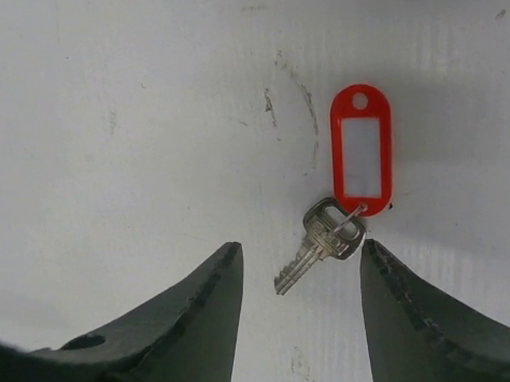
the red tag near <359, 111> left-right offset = 21mm right.
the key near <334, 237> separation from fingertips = 37mm.
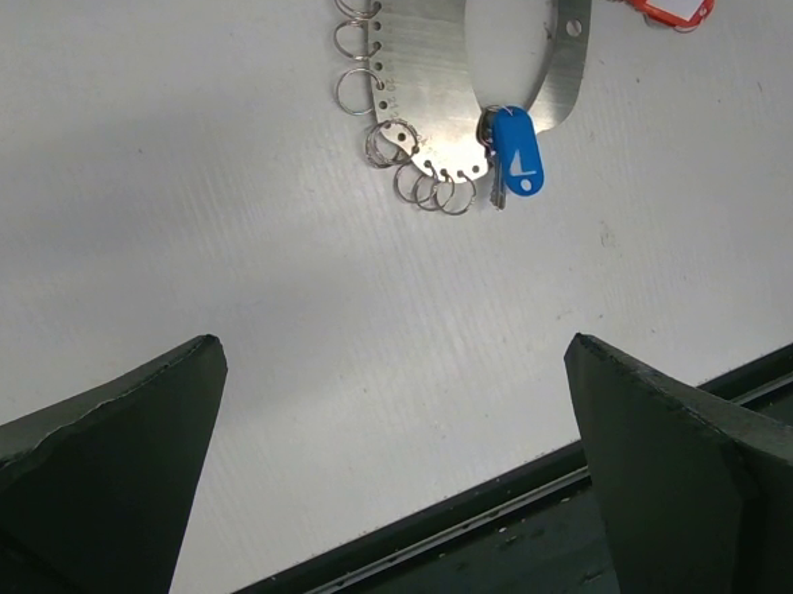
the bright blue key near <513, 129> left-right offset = 57mm right.
